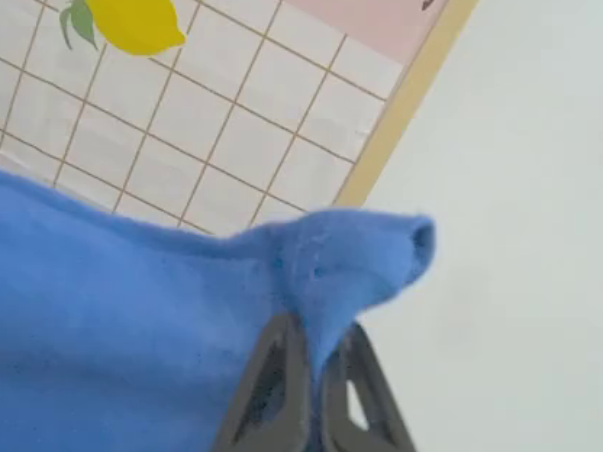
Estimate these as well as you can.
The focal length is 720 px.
The range from the camera to pixel (434, 45) is 0.505 m.
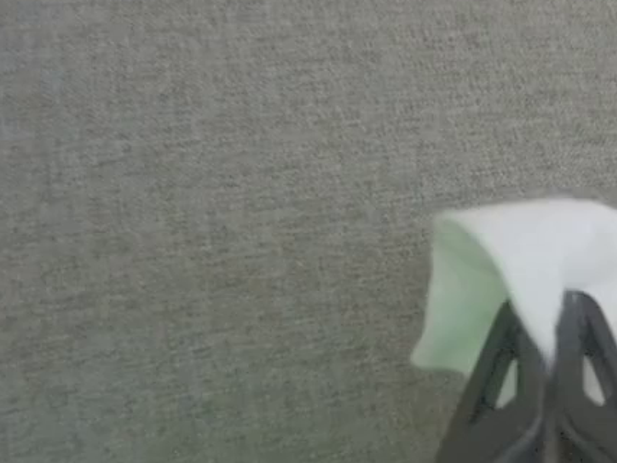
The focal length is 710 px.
The range from the camera to pixel (52, 83) is 0.151 m.
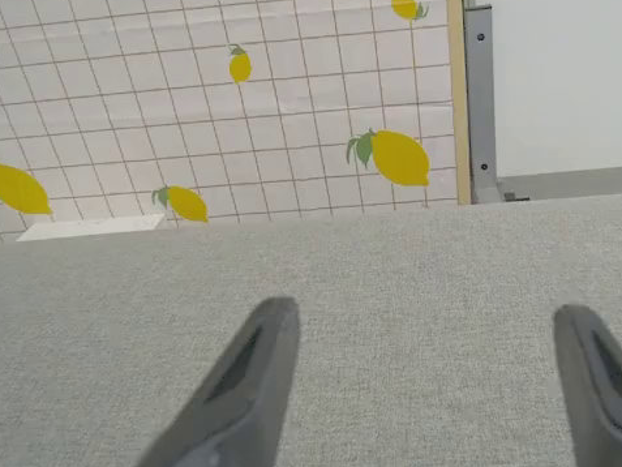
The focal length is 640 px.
The range from the camera to pixel (587, 15) is 0.963 m.
